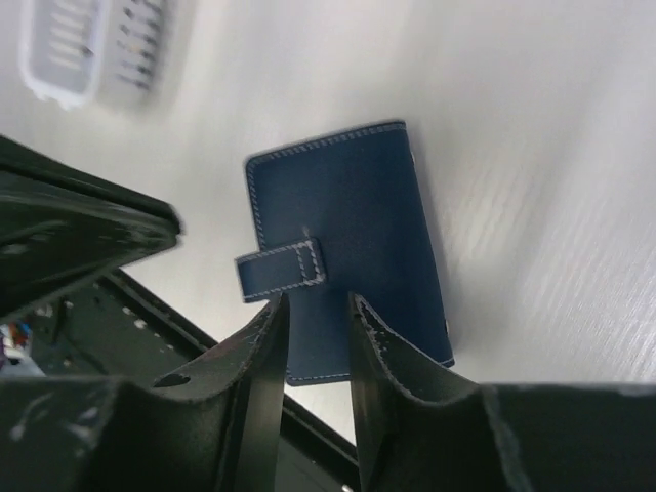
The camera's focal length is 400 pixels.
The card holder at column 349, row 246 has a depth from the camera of 0.172 m.
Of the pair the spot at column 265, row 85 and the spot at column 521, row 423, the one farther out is the spot at column 265, row 85.
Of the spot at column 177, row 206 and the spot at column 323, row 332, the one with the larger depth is the spot at column 177, row 206.
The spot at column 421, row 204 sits 0.167 m from the camera.
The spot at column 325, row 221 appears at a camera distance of 0.176 m.
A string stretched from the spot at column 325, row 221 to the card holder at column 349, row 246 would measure 0.015 m.
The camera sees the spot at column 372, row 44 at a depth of 0.187 m.
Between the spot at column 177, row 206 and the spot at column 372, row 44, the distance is 0.159 m.
